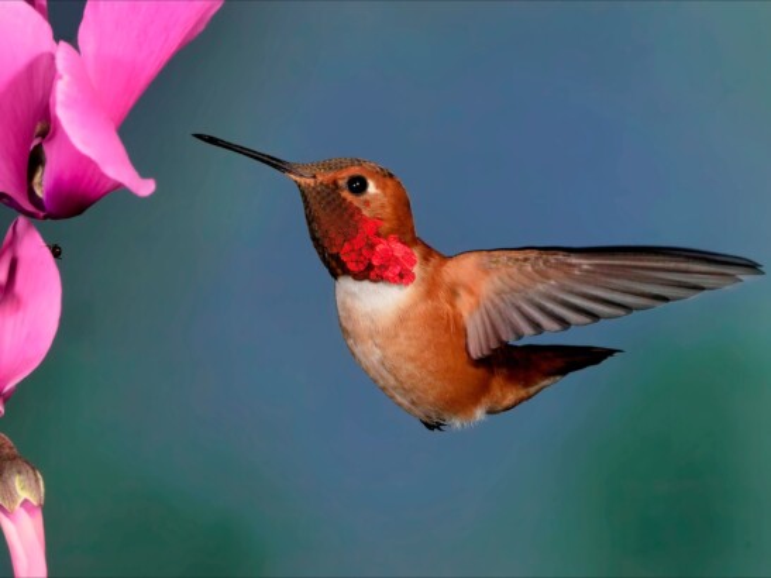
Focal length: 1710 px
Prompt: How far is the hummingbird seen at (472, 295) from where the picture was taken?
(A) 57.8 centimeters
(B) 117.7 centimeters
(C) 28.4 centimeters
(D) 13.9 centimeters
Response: (C)

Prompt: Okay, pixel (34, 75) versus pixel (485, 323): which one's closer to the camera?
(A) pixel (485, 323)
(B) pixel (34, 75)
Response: (B)

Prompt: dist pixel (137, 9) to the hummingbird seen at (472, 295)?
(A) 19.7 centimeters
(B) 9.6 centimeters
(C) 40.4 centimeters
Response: (B)

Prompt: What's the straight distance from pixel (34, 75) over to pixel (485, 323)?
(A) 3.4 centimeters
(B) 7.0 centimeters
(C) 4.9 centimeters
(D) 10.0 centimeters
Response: (D)

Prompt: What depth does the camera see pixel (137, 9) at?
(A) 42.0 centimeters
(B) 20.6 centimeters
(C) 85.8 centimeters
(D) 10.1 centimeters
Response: (B)

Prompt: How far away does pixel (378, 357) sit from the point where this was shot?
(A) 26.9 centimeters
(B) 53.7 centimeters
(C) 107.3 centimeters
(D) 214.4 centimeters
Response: (A)

